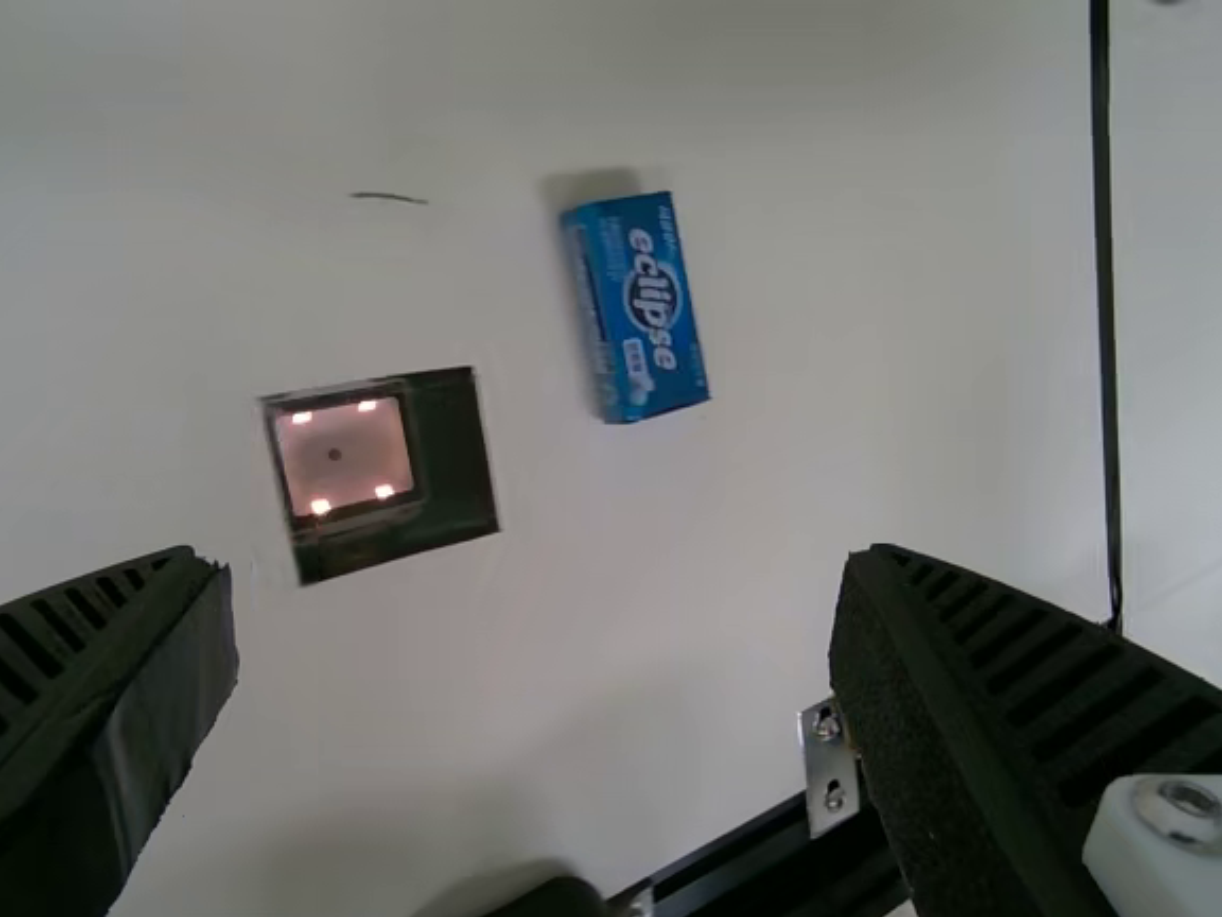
The physical length of the small blue box at (624,249) comes to roughly 7.4 centimetres.
In this image, the depth of the small blue box at (624,249) is roughly 28.3 centimetres.
The physical width of the small blue box at (624,249) comes out to 3.9 centimetres.
